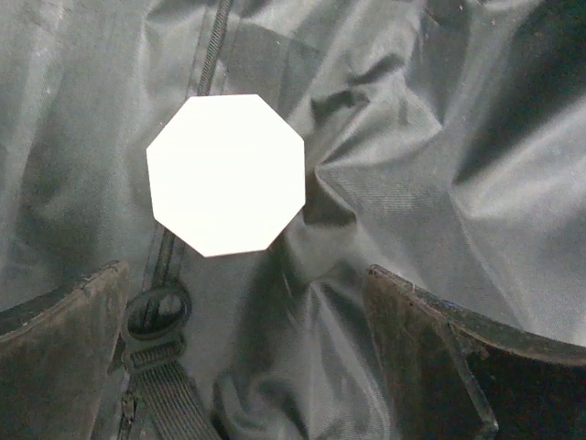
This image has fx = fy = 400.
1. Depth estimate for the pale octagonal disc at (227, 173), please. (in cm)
About 15.7 cm.
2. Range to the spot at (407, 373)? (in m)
Looks like 0.110 m.
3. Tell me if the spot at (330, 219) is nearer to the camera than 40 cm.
yes
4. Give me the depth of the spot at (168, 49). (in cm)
16.1 cm, roughly.
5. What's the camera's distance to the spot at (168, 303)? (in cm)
The spot at (168, 303) sits about 18.5 cm away.
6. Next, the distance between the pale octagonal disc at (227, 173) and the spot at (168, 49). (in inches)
approx 2.3 in
